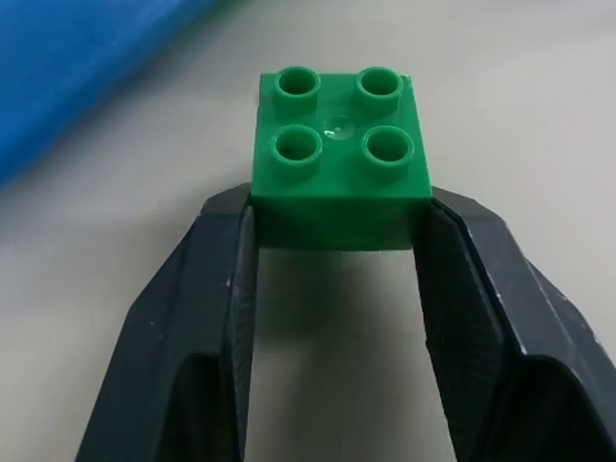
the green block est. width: 3.1 centimetres
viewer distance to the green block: 9.3 centimetres
